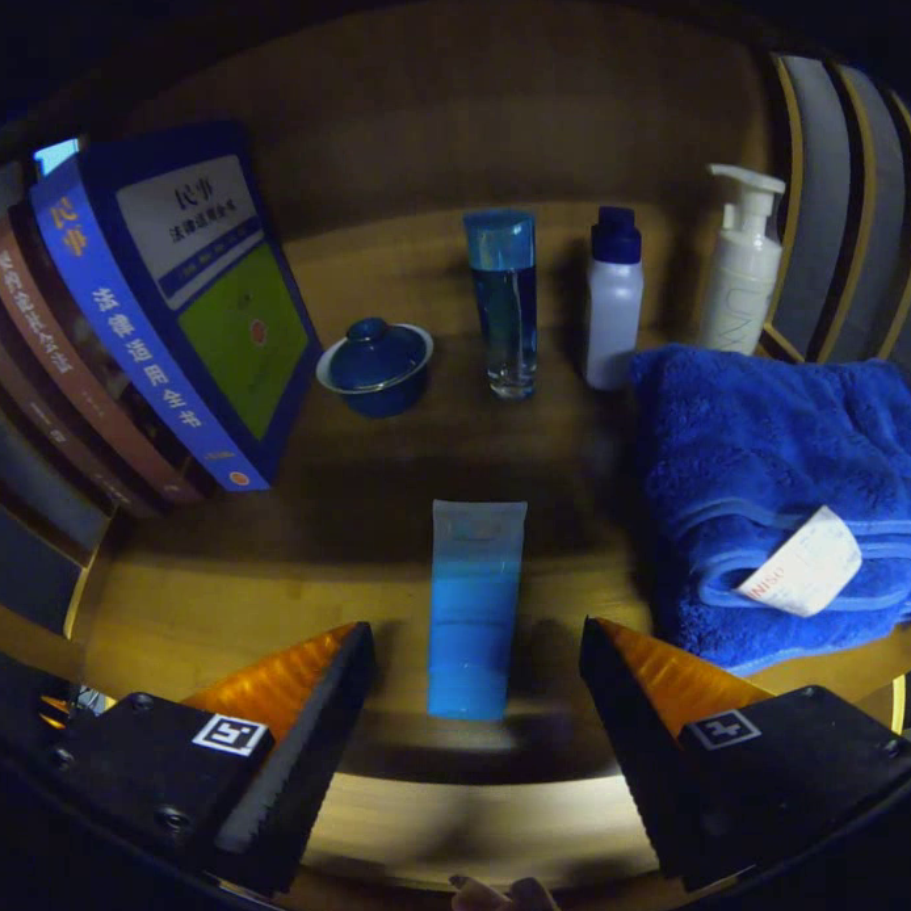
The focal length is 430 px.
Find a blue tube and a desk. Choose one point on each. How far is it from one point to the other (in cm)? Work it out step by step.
Blue tube: at (473, 603), depth ≈ 17.7 cm
Desk: at (219, 603), depth ≈ 19.4 cm
Gap in the image plane ≈ 14.1 cm
Depth gap = 19.4 - 17.7 = 1.7 cm
Total distance = sqrt(gap in the image plane^2 + depth gap^2) = sqrt(14.1^2 + 1.7^2) = 14.2 cm
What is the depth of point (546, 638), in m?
0.171
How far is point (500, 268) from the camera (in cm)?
18.9
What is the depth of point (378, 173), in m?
0.218
